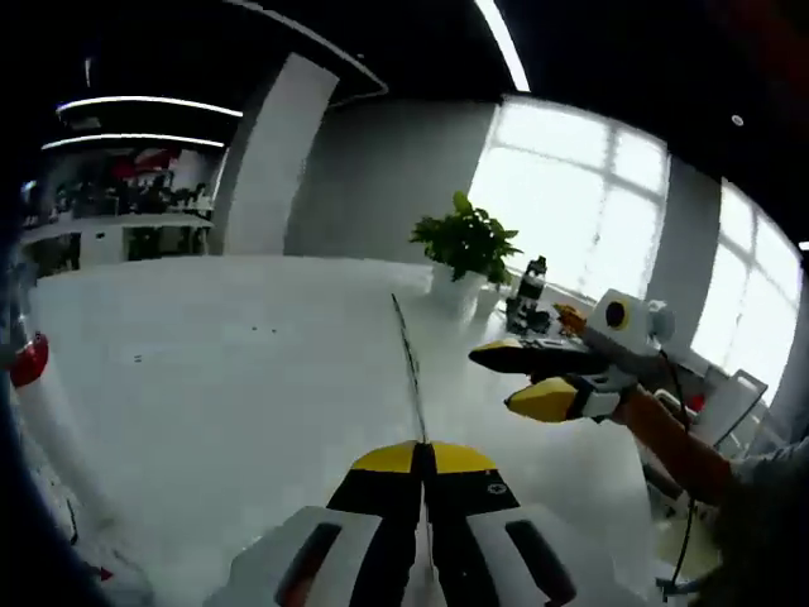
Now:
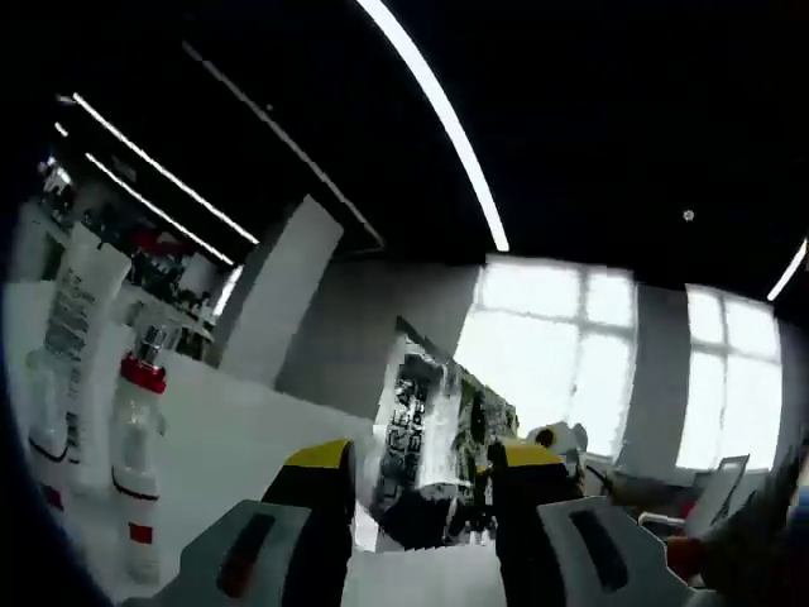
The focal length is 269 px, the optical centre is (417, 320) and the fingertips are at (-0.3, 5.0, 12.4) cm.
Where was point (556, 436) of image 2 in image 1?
[628, 314]
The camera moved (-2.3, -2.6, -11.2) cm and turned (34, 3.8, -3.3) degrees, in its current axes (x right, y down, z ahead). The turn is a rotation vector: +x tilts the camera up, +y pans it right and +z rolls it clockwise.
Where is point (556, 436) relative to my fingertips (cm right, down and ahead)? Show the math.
Same point in image 1: (628, 314)
Lens distortion: too large to triangulate
Estimated depth ~ 26.6 cm
Right of the camera ~ 16.5 cm
Down from the camera ~ 13.8 cm
Offset = (right, down, depth) - fingertips = (16.5, 13.8, 26.6) - (-0.3, 5.0, 12.4) = (16.8, 8.8, 14.2) cm
Between the fingers? no
